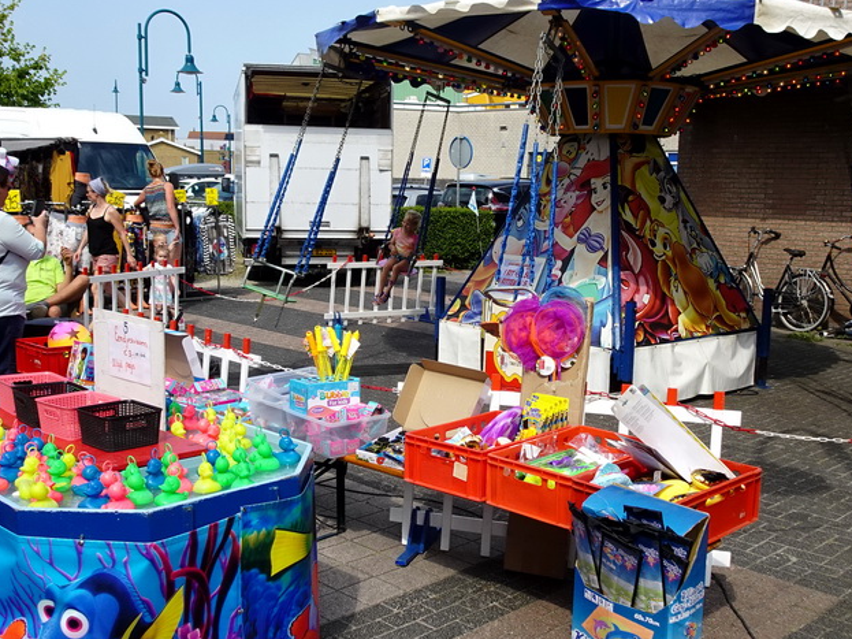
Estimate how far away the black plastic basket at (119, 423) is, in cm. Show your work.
Endpoints: (80, 430), (160, 421)
Physical span ≈ 30.8 cm
Span in the image = √((160 - 80)² + (430 - 421)²) = 81 px
Focal length ≈ 1000 px
Distance from the camera = focal length · physical span / span in the image = 1000 · 30.8 / 81 = 380.2 cm
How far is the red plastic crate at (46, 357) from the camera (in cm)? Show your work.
Endpoints: (15, 356), (70, 356)
Physical span ≈ 32.1 cm
Span in the image = 70 - 15 = 55 px
Distance from the camera = focal length · physical span / span in the image = 1000 · 32.1 / 55 = 583.6 cm
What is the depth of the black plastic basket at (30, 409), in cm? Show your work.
Endpoints: (12, 392), (85, 390)
Physical span ≈ 30.7 cm
Span in the image = √((85 - 12)² + (392 - 390)²) = 73 px
Distance from the camera = focal length · physical span / span in the image = 1000 · 30.7 / 73 = 420.5 cm
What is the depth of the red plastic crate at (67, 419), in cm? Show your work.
Endpoints: (38, 410), (120, 398)
Physical span ≈ 32.6 cm
Span in the image = √((120 - 38)² + (410 - 398)²) = 83 px
Distance from the camera = focal length · physical span / span in the image = 1000 · 32.6 / 83 = 392.8 cm
